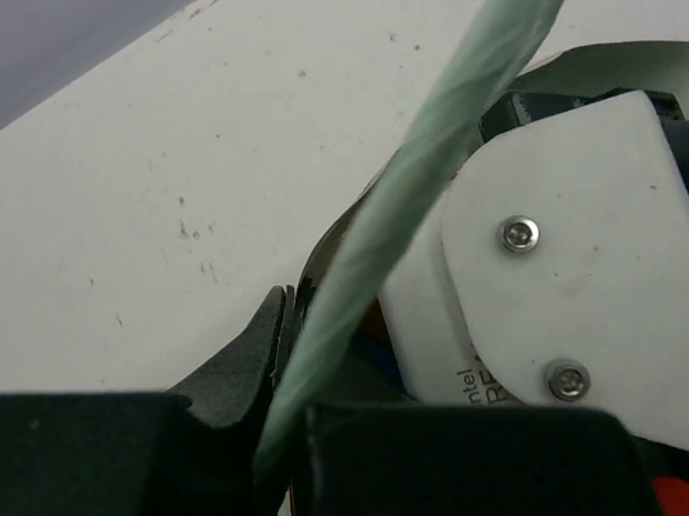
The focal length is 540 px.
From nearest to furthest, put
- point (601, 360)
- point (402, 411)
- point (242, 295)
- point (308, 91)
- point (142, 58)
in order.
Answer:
1. point (402, 411)
2. point (601, 360)
3. point (242, 295)
4. point (308, 91)
5. point (142, 58)

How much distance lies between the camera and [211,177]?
485 mm

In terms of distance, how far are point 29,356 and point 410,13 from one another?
467 millimetres

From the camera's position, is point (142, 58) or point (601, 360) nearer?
point (601, 360)

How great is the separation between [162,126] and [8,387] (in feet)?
0.894

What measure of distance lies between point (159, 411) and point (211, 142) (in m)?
0.487

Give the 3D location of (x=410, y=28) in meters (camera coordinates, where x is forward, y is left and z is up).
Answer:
(0.496, -0.062, 0.215)

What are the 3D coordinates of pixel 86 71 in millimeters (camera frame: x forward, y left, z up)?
(557, 278, 202)

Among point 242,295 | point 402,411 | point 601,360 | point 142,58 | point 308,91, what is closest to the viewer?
point 402,411

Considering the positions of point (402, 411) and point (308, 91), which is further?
point (308, 91)

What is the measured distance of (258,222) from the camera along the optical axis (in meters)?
0.462

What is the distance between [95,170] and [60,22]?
173 mm

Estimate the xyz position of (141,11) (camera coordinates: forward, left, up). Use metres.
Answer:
(0.567, 0.223, 0.270)

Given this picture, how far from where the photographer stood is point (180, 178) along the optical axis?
0.490m

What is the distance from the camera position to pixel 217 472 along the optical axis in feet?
0.165

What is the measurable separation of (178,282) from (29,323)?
0.147 m

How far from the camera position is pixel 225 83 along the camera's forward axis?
20.25 inches

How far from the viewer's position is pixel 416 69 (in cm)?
48.1

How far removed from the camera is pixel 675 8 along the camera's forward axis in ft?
1.485

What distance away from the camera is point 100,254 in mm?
481

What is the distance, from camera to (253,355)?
99mm

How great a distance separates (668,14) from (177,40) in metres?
0.457

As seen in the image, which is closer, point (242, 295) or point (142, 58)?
point (242, 295)
